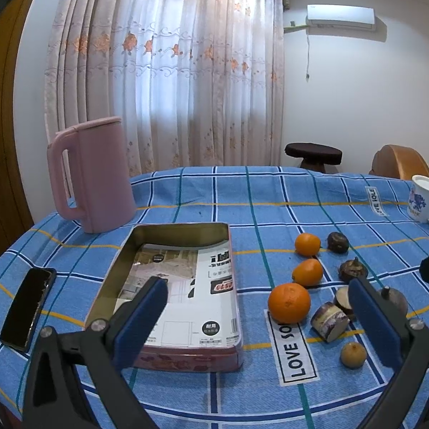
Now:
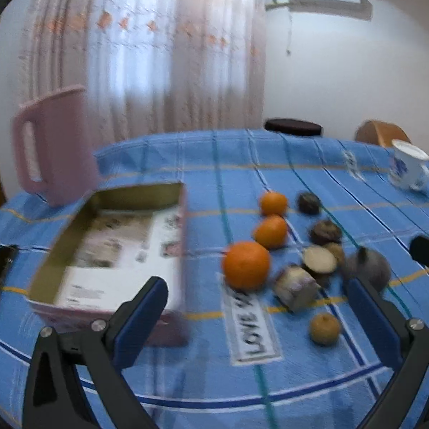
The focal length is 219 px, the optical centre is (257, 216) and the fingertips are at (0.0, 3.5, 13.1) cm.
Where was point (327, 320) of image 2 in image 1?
[355, 348]
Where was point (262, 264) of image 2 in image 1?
[303, 302]
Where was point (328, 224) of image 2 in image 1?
[356, 264]
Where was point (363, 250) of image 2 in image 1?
[386, 290]
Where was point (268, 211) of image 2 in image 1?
[303, 251]
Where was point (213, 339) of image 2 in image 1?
[263, 365]
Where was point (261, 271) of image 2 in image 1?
[303, 308]
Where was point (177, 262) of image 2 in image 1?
[227, 299]
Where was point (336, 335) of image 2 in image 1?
[363, 360]
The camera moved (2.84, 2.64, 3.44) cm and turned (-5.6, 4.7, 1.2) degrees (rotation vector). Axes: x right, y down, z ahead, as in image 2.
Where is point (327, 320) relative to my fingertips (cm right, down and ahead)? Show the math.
Match in image 1: (355, 348)
Lens distortion: too large to triangulate
Depth ≈ 14.8 cm
Right of the camera ≈ 5.4 cm
Down from the camera ≈ 8.0 cm
Offset = (right, down, depth) - fingertips = (5.4, 8.0, 14.8) - (0.0, 3.5, 13.1) = (5.4, 4.5, 1.7) cm
Would closing now pinch that exact spot? no
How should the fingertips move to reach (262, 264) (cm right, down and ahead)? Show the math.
Match in image 1: (303, 302)
Lens distortion: too large to triangulate
Depth ≈ 18.8 cm
Right of the camera = (x - centre x) · depth / focal length = (262 - 257) · 18.8 / 219 = 0.4 cm
Down from the camera = (y - centre y) · depth / focal length = (264 - 216) · 18.8 / 219 = 4.1 cm
Offset = (right, down, depth) - fingertips = (0.4, 4.1, 18.8) - (0.0, 3.5, 13.1) = (0.4, 0.6, 5.7) cm
Would closing now pinch that exact spot? no
